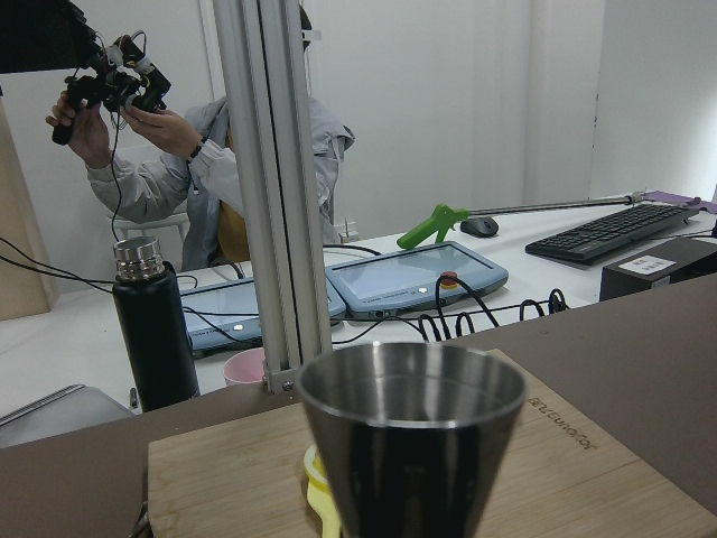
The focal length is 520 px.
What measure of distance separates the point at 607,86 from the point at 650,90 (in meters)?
0.217

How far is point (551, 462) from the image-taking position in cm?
36.9

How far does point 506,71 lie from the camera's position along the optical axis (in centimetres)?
230.4

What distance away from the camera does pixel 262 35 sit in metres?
0.393

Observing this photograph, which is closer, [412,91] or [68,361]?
[68,361]

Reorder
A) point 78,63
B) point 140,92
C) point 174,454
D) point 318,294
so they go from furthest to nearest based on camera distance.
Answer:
point 140,92 > point 78,63 > point 318,294 > point 174,454

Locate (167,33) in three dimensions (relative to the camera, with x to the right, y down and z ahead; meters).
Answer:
(-0.765, -0.953, 2.074)

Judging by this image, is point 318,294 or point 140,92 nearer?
point 318,294

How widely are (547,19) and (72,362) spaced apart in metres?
2.197

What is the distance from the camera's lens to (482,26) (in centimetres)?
248.3

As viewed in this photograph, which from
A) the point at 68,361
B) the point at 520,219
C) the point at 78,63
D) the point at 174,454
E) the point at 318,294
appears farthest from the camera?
the point at 520,219

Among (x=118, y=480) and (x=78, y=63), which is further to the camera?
(x=78, y=63)

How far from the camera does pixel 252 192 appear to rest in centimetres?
42.8

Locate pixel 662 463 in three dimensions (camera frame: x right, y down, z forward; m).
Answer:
(0.224, 0.141, 0.382)

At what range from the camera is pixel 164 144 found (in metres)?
1.047

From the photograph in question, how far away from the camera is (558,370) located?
504 mm

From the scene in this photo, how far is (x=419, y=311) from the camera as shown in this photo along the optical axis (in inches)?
34.30

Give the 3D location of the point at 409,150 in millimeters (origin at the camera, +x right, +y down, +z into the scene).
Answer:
(252, -608, 2616)

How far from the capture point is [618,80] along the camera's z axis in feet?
6.689

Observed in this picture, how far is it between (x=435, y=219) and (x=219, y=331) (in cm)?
49.5

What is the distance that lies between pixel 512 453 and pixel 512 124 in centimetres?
226.1

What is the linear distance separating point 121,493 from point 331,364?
0.813 feet

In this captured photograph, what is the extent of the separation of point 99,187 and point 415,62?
177.4 centimetres
